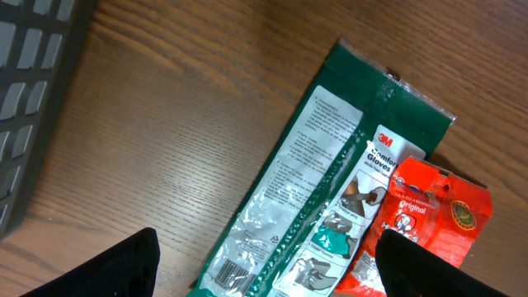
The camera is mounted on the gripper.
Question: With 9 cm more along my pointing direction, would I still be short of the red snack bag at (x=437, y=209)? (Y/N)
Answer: Y

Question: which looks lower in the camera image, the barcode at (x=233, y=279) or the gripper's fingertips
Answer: The barcode at (x=233, y=279)

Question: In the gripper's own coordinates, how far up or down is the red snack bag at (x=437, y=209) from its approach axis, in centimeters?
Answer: Down 8.9 cm

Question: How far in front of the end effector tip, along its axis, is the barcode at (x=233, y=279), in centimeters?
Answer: Roughly 12.0 cm

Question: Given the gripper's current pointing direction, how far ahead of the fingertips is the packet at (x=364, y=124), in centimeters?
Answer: Roughly 16.5 cm

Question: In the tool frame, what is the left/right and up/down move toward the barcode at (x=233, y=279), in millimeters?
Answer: Left 33 mm and down 173 mm

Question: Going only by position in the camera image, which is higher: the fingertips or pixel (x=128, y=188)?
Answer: Pixel (x=128, y=188)

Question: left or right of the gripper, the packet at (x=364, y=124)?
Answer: Right

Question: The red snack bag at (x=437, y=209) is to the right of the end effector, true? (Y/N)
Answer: Y

